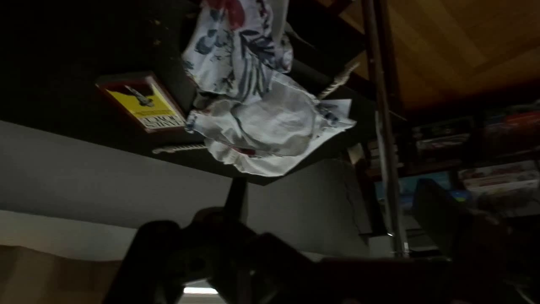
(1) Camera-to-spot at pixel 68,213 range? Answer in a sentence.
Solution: It's about 861 millimetres away.
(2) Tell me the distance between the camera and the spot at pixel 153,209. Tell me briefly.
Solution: Close to 1019 millimetres.
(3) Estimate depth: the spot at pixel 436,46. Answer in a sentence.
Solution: I'd estimate 1599 millimetres.
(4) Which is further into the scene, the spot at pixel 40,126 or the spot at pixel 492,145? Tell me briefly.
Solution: Looks like the spot at pixel 492,145.
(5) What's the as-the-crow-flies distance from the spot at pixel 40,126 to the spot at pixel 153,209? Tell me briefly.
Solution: 421 millimetres
